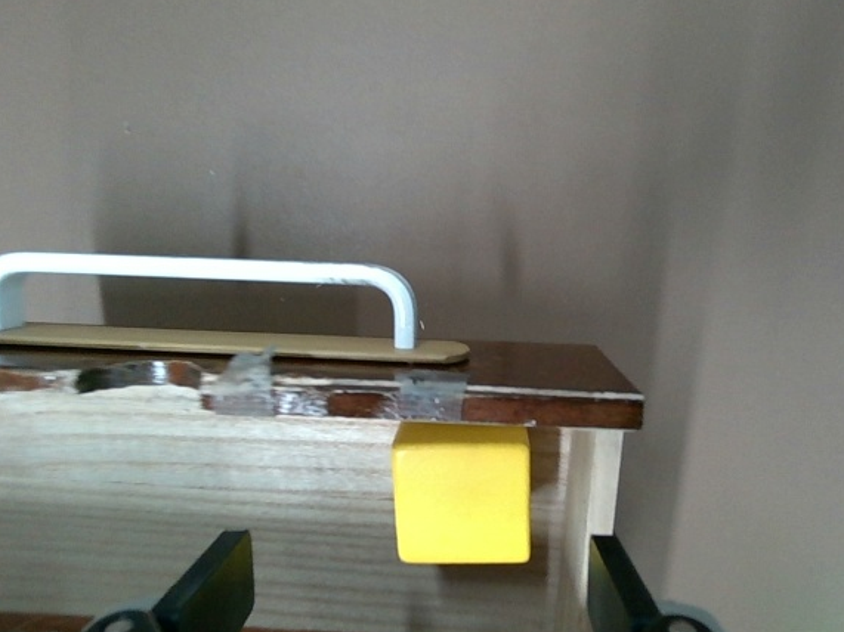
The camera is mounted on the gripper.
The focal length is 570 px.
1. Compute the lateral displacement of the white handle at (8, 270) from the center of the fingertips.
left by 6.3 inches
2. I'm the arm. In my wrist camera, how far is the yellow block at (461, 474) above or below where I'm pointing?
up by 0.3 inches
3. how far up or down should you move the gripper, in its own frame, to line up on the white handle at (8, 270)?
up by 3.1 inches
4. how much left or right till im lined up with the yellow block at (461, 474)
right by 0.4 inches
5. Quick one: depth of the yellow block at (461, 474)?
8.1 inches
